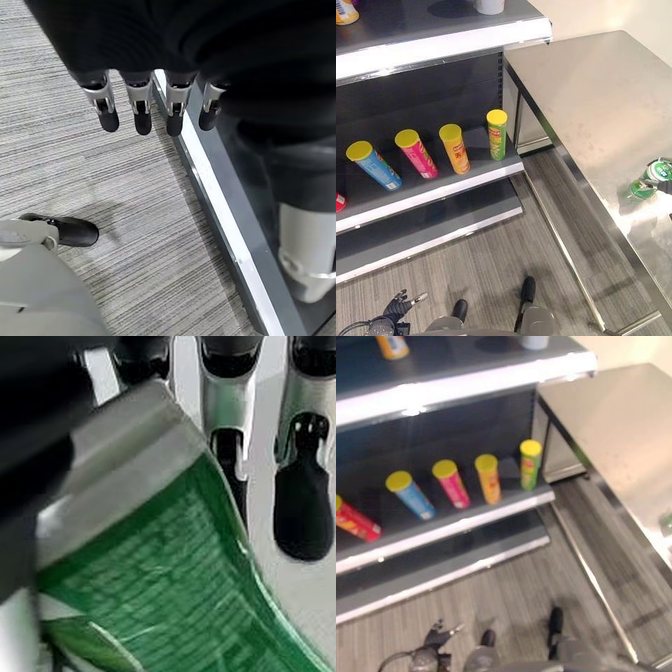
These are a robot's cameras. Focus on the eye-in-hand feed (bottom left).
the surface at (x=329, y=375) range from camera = 11cm
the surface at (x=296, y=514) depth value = 12cm
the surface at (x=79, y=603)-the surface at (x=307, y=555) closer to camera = the surface at (x=79, y=603)
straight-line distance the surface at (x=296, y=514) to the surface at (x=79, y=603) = 6cm
